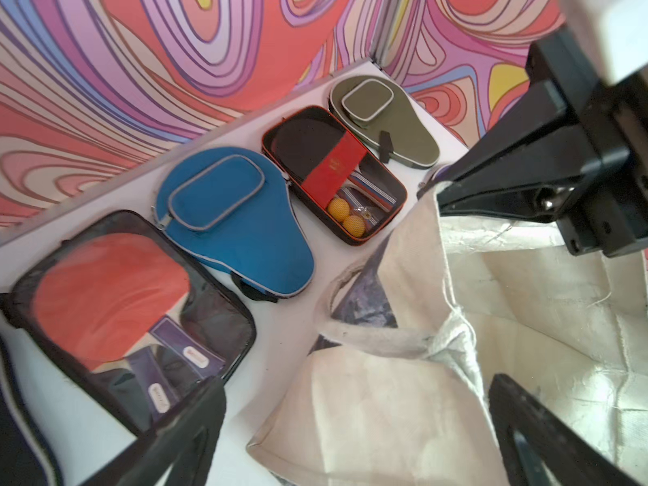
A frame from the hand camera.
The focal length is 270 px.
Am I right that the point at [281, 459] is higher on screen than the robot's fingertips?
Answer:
No.
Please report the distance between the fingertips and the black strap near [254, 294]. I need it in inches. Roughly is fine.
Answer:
Roughly 14in.
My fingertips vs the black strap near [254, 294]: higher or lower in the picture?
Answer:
The fingertips are lower in the picture.
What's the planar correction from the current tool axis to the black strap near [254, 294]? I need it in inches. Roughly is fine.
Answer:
Move 6in to the left and 7in down.
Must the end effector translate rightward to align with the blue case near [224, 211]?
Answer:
No
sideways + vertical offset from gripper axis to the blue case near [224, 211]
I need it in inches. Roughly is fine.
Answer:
The gripper should go 8in to the left and 3in down.
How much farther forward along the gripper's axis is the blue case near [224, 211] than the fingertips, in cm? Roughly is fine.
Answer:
It's 34cm.
